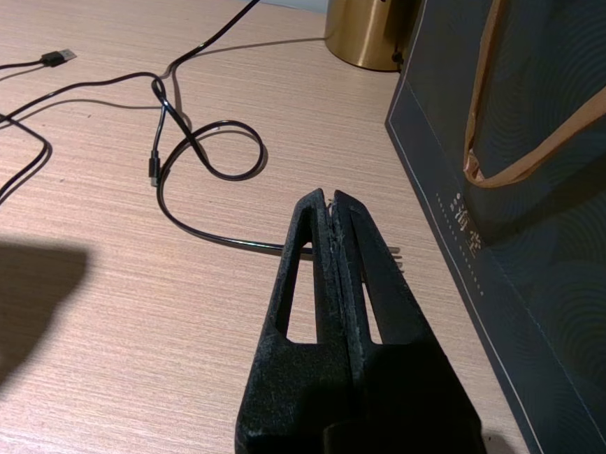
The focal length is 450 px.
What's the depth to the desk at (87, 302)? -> 28.2 centimetres.
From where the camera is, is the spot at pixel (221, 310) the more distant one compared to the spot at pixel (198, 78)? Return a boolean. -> False
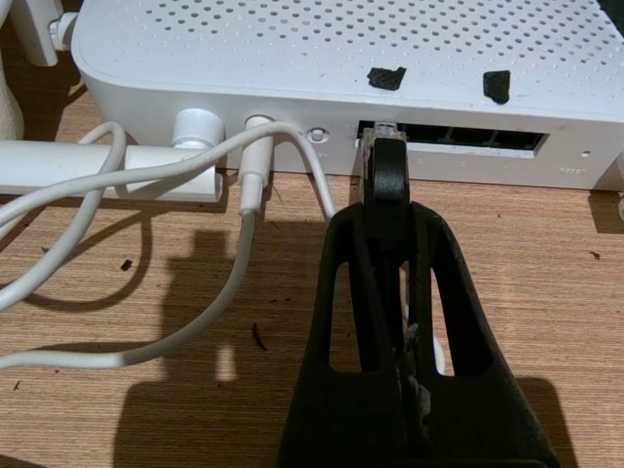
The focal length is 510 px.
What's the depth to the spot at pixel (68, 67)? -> 18.2 centimetres.
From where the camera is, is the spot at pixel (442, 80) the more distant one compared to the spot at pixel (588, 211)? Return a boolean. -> False
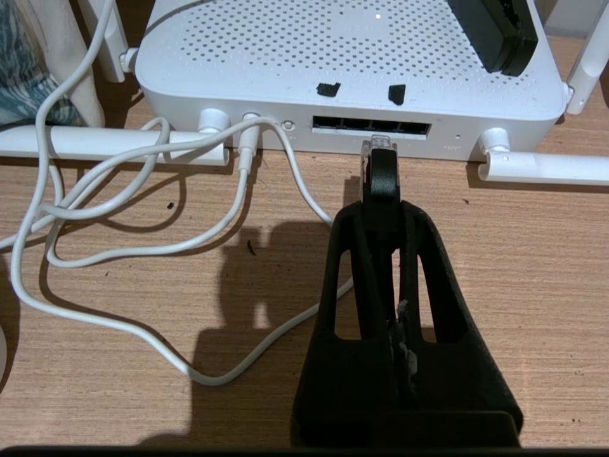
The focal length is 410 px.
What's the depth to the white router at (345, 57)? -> 19.1 centimetres.
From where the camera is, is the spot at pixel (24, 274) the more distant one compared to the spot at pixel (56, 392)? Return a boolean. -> True
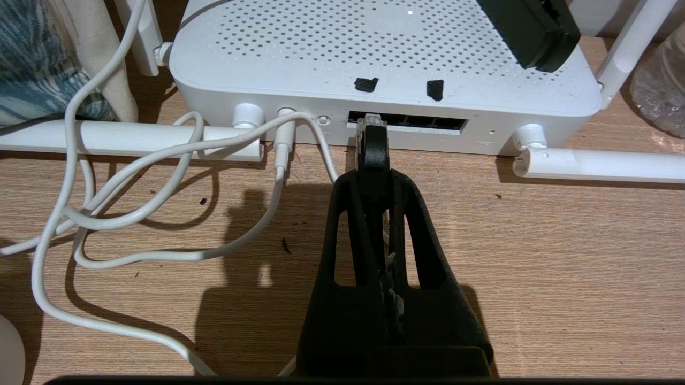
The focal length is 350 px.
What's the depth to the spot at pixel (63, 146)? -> 13.6 centimetres.
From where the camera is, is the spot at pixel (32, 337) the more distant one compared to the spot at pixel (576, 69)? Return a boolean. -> False
